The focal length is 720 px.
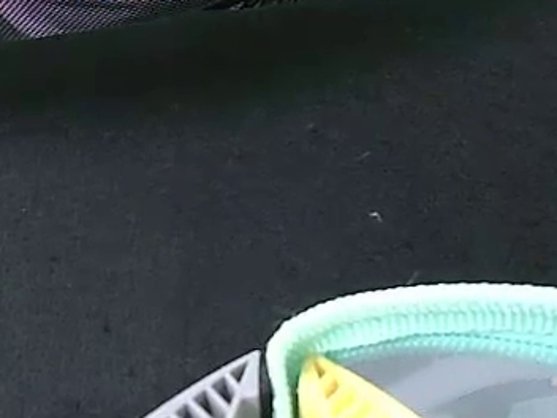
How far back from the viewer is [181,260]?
32.0 centimetres

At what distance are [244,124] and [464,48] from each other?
0.369 ft

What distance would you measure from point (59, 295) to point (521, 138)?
0.716 feet

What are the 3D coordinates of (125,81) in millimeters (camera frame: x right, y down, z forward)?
(-76, -63, 370)

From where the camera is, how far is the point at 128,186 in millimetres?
341

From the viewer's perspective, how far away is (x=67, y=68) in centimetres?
37.8

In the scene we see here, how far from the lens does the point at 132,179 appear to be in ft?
1.125

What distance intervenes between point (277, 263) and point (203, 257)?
0.034 m

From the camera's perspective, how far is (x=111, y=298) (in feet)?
1.037

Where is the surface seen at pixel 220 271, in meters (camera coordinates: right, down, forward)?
(-0.025, 0.027, 0.315)

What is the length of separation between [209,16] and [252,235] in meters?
0.128

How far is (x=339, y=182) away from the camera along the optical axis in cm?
32.7

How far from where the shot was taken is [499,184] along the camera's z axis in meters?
0.316

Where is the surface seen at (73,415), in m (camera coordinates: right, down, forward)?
(-0.084, 0.085, 0.294)

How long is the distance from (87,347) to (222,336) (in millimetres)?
58

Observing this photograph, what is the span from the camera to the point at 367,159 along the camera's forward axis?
1.086 ft

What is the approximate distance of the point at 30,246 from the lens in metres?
0.334

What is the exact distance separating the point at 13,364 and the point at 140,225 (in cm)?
8.0
